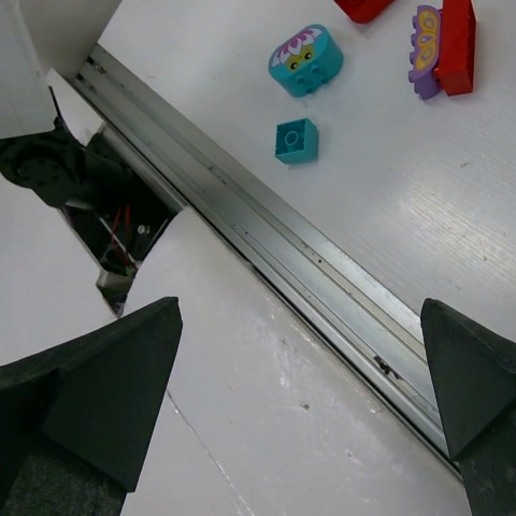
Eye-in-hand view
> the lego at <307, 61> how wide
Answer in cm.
6.0 centimetres.
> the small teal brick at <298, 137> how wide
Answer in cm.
3.6 centimetres.
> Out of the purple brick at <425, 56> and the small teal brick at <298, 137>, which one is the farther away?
The small teal brick.
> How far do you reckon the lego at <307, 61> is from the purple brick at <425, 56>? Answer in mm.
104 millimetres.
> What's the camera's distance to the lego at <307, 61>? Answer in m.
0.364 metres.
